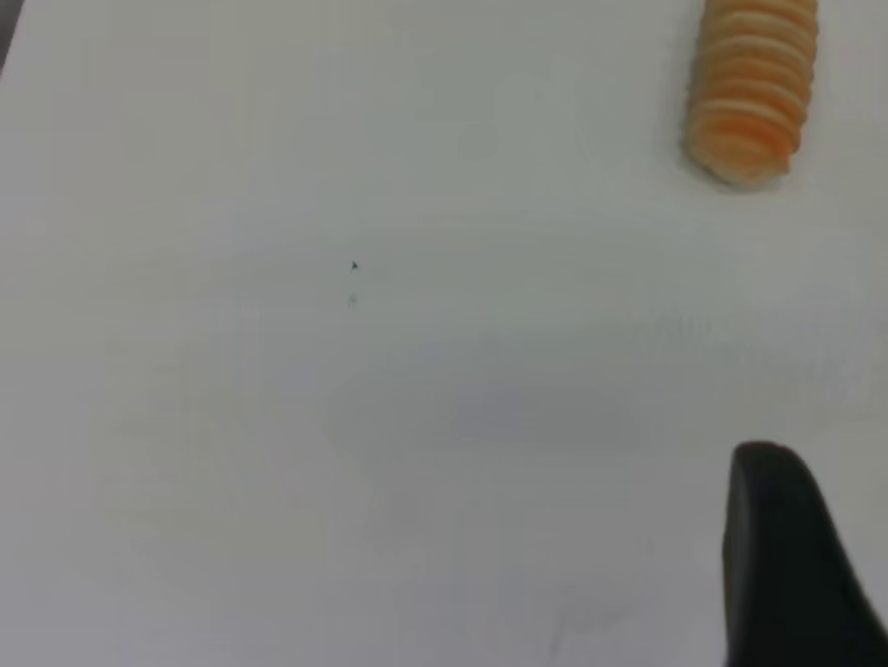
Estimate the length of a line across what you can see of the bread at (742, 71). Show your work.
Physical size: about 6.1 cm
Edges: (696, 64), (810, 82)
Apparent size = sqrt((810 - 696)^2 + (82 - 64)^2) = 115 px
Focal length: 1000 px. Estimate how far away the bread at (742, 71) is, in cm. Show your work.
Distance = focal length * physical size / apparent size = 1000 * 6.1 / 115 = 53.0 cm
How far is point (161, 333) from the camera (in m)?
0.495
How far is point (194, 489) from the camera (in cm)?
45.5
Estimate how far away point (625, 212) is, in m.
0.531
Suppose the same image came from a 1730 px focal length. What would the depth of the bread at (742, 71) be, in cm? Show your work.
Distance = focal length * physical size / apparent size = 1730 * 6.1 / 115 = 91.8 cm
